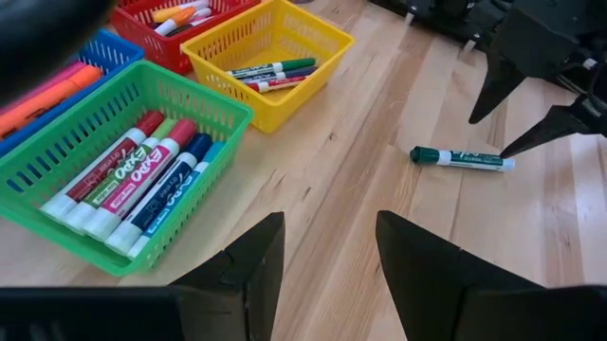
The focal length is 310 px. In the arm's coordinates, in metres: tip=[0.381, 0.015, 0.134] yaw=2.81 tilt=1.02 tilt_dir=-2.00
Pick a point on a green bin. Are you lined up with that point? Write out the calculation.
Green bin: at (115, 142)
Spot straight below the gripper: (288, 320)
Error right in the picture ≈ -0.153 m
Error up in the picture ≈ 0.123 m
Picture right, in the arm's axes = (cos(yaw), sin(yaw)) = (cos(2.81), sin(2.81)) = (-0.946, 0.326)
Picture up, in the arm's axes = (-sin(yaw), cos(yaw)) = (-0.326, -0.946)
Move = error right × picture right + error up × picture up = -0.153 × (-0.946, 0.326) + 0.123 × (-0.326, -0.946) = (0.105, -0.166) m
Target = tip + move = (0.381, 0.015) + (0.105, -0.166) = (0.486, -0.151) m
Length of the move = √(0.105² + (-0.166)²) = 0.196 m
Lined up (within 0.02 m)? 0.196 ≥ 0.02, so no
